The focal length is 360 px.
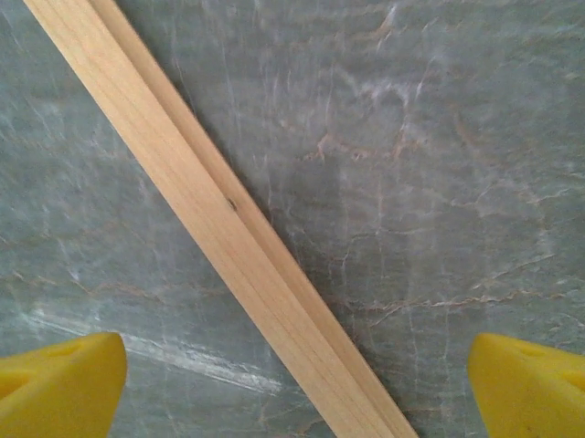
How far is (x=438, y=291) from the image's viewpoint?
151 millimetres

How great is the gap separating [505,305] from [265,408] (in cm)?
11.3

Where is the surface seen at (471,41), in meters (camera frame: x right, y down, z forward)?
(0.070, -0.070, 0.141)

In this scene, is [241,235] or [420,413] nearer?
[241,235]

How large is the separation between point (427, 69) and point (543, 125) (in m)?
0.053

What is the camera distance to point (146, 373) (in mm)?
156

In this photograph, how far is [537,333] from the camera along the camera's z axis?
15.2 centimetres

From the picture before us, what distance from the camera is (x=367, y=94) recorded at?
143mm

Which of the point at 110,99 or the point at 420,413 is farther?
the point at 420,413

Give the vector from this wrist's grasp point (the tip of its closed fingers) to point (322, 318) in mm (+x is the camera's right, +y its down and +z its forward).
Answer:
(10, 5, 45)

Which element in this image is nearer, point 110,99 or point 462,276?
point 110,99

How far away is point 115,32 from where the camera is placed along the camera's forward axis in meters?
0.128

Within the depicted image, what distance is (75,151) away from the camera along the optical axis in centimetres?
14.7

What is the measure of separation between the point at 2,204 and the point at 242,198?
0.347 ft

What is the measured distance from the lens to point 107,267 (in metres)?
0.152

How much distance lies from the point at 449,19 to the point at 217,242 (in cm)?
12.6

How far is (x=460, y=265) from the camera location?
15.0cm

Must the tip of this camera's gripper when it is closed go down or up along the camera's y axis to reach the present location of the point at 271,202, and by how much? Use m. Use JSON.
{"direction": "up", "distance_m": 0.041}

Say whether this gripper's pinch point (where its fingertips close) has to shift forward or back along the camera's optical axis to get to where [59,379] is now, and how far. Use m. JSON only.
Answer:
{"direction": "back", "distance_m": 0.023}

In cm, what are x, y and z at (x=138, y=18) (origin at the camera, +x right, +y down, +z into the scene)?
(-6.3, -7.9, 14.2)

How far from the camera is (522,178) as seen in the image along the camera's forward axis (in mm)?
146

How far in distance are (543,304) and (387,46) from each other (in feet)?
0.414

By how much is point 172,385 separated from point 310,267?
0.081m

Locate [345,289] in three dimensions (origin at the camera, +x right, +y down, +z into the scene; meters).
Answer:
(0.021, 0.031, 0.151)

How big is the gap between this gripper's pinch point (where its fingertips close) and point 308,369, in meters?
0.047
